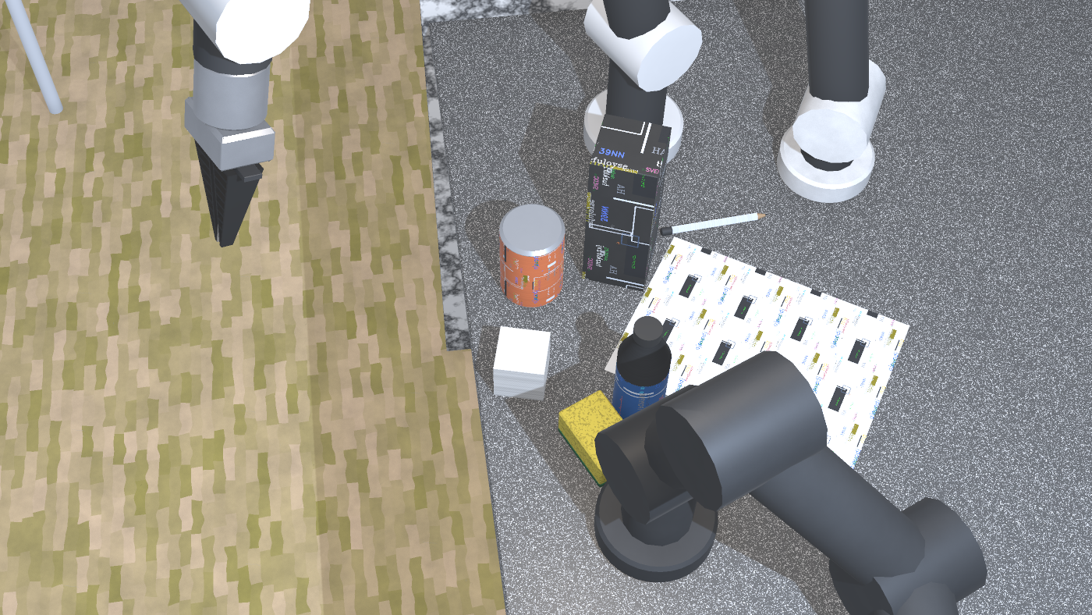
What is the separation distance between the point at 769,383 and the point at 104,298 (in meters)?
1.808

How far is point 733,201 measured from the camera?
69.88 inches

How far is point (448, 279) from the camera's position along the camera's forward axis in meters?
2.437

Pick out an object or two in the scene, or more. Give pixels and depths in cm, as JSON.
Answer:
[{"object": "can", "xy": [531, 254], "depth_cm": 159.2}]

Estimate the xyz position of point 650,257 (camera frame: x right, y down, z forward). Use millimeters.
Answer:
(124, -59, 1696)

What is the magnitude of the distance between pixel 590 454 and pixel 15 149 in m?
1.804

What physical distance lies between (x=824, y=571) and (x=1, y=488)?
5.086 feet

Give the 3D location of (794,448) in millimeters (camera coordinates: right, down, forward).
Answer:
(203, 115, 1174)

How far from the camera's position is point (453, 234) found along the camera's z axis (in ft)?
7.663

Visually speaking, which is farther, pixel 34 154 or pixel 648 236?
pixel 34 154

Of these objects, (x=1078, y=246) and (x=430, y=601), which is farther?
(x=430, y=601)

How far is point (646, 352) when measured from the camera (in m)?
1.475

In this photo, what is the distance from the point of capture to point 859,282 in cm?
171.0

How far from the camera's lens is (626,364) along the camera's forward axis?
1.493 m

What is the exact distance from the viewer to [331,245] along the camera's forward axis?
2.754 meters

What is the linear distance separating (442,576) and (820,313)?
37.72 inches

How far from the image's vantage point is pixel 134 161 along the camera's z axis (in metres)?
2.862

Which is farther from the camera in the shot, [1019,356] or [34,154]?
[34,154]
